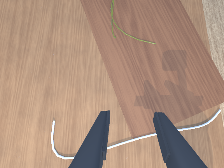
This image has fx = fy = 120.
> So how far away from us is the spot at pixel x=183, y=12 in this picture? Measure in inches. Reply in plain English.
Looking through the camera, the spot at pixel x=183, y=12 is about 14.5 inches away.
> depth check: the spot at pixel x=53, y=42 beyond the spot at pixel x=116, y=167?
yes
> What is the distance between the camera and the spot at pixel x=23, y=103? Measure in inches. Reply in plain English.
The camera is separated from the spot at pixel x=23, y=103 by 11.7 inches.
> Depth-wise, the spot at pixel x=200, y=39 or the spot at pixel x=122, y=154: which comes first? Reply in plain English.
Of the spot at pixel x=200, y=39 and the spot at pixel x=122, y=154, the camera is closer to the spot at pixel x=122, y=154.
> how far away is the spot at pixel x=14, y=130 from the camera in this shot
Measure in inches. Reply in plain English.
Along the camera's viewing axis, the spot at pixel x=14, y=130 is 11.2 inches out.
